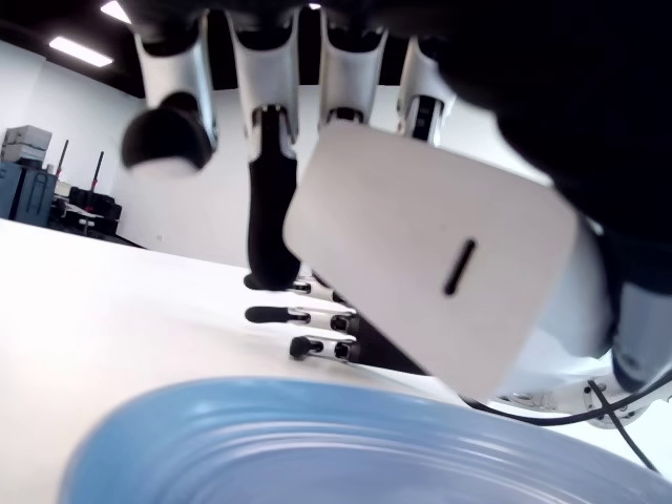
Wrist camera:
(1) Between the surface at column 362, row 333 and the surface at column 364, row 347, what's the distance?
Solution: 0.9 cm
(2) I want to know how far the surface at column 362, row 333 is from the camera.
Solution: 28.1 cm
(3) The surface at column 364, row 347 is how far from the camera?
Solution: 28.1 cm
